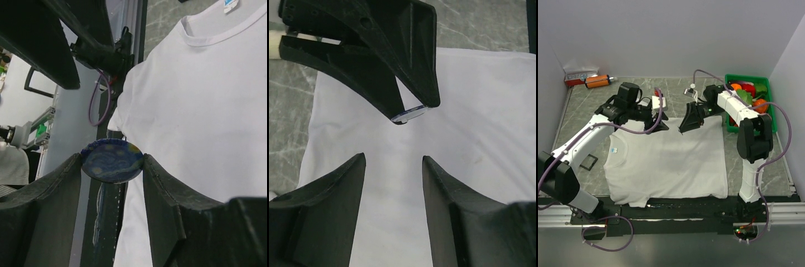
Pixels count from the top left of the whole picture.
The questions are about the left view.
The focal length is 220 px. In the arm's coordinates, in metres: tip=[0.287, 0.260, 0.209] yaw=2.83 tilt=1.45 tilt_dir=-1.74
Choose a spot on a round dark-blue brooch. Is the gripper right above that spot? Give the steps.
Round dark-blue brooch: at (111, 161)
Spot straight below the gripper: (111, 159)
Error right in the picture ~ 0.004 m
Error up in the picture ~ -0.004 m
Picture right, in the arm's axes = (cos(yaw), sin(yaw)) = (cos(2.83), sin(2.83)) = (-0.952, 0.307)
Picture up, in the arm's axes = (-sin(yaw), cos(yaw)) = (-0.307, -0.952)
Move = error right * picture right + error up * picture up = 0.004 * (-0.952, 0.307) + (-0.004) * (-0.307, -0.952) = (-0.003, 0.005) m
New position = tip + move = (0.287, 0.260) + (-0.003, 0.005) = (0.284, 0.265) m
Distance to move = sqrt((-0.003)**2 + 0.005**2) = 0.006 m
Lined up (within 0.02 m)? 0.006 < 0.02, so yes
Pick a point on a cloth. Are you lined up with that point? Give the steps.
Cloth: at (215, 111)
Spot straight below the gripper: (111, 159)
Error right in the picture ~ -0.006 m (as if seen from straight overhead; perspective puts the point's pixel right of the landing spot)
Error up in the picture ~ 0.127 m
Picture right, in the arm's axes = (cos(yaw), sin(yaw)) = (cos(2.83), sin(2.83)) = (-0.952, 0.307)
Picture up, in the arm's axes = (-sin(yaw), cos(yaw)) = (-0.307, -0.952)
Move = error right * picture right + error up * picture up = -0.006 * (-0.952, 0.307) + 0.127 * (-0.307, -0.952) = (-0.033, -0.123) m
New position = tip + move = (0.287, 0.260) + (-0.033, -0.123) = (0.254, 0.137) m
Distance to move = sqrt((-0.033)**2 + (-0.123)**2) = 0.127 m
Lined up (within 0.02 m)? 0.127 >= 0.02, so no
